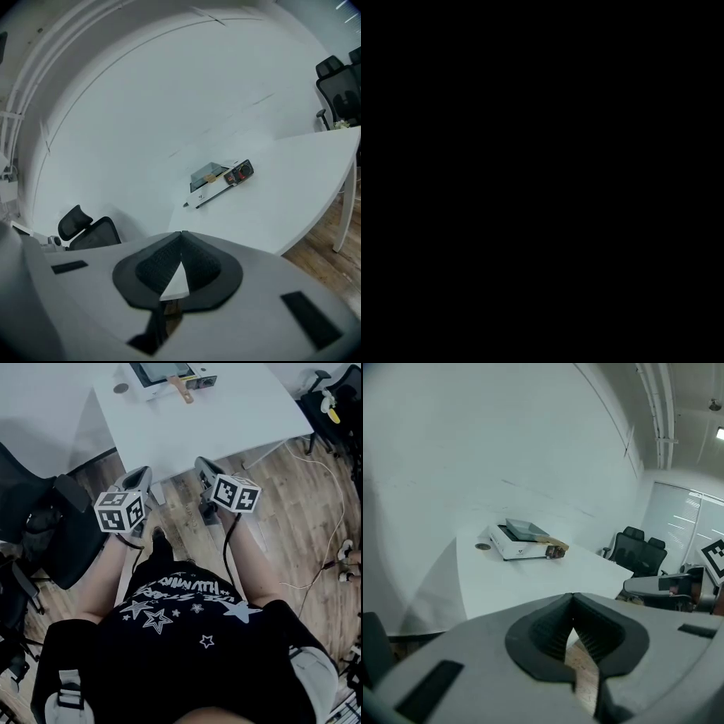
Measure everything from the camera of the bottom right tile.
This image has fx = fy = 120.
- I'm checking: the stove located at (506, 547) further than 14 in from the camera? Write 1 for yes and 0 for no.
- 1
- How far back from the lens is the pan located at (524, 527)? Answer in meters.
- Around 0.718 m.
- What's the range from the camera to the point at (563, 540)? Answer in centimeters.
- Estimated at 103.5 cm.
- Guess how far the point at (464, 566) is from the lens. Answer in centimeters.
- I'd estimate 38.0 cm.
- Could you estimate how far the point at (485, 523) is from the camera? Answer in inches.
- It's about 24.5 in away.
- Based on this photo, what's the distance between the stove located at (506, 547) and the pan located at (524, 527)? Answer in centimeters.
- Best guess: 29.6 cm.
